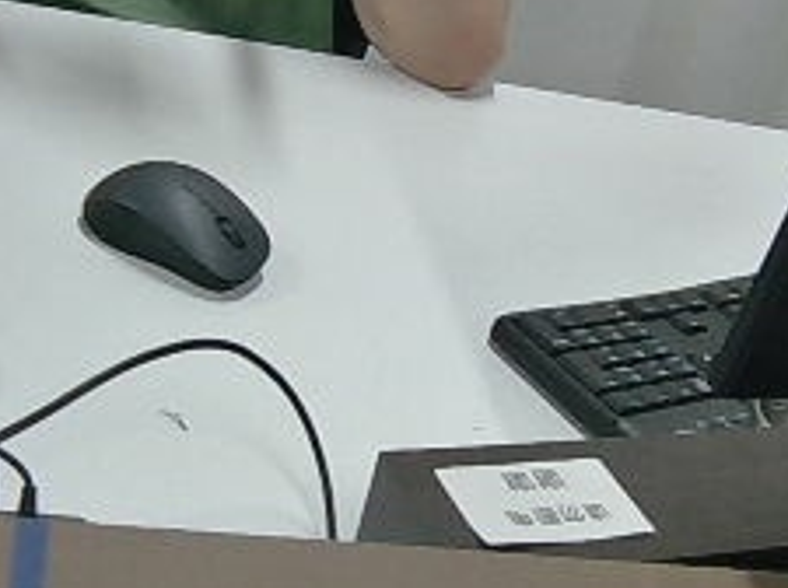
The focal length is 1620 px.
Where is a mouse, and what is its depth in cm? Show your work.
Position in the image: (173, 218)
Edge pixels: (100, 182), (265, 259)
Size in the image = √((265 - 100)² + (259 - 182)²) = 182 px
Real size ≈ 9.8 cm
Distance from the camera = focal length × real size / size in the image = 1620 × 9.8 / 182 = 87.2 cm
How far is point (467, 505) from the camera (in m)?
0.634
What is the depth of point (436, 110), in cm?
114.9
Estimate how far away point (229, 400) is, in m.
0.772
